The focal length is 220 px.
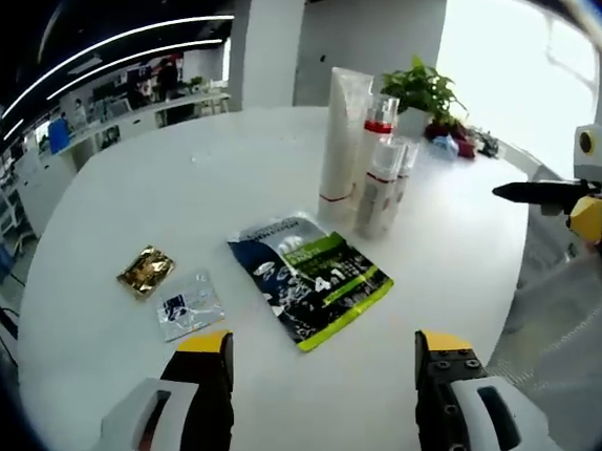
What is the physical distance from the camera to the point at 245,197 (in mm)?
324

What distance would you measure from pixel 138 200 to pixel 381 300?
1.313 feet

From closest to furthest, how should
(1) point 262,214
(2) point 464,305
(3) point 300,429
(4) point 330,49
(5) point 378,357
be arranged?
(3) point 300,429, (5) point 378,357, (2) point 464,305, (1) point 262,214, (4) point 330,49

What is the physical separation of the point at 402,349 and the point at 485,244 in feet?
0.846

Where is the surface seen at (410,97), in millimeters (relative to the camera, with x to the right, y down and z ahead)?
(424, -525, 701)

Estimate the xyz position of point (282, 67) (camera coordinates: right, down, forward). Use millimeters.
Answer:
(-266, -1953, 2230)

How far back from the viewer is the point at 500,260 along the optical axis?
0.242 meters

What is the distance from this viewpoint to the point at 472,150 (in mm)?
689

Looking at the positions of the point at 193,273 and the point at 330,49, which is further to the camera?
the point at 330,49

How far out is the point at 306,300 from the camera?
0.620 ft

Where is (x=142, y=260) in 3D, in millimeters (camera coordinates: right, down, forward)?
(-191, 38, 212)

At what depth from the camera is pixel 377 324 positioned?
0.572 ft

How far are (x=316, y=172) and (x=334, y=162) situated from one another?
170 mm

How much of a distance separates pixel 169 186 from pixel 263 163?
0.628 ft

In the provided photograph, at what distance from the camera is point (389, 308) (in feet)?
0.615

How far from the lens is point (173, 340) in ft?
0.487

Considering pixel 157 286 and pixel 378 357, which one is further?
pixel 157 286

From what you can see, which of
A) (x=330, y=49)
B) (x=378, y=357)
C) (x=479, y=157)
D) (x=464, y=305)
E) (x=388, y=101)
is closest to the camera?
(x=378, y=357)

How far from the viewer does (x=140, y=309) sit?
0.164 meters

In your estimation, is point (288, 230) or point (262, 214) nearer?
point (288, 230)

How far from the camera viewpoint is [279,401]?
0.121 metres

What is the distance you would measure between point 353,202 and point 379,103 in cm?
13.3

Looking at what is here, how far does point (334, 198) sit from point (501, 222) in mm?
401
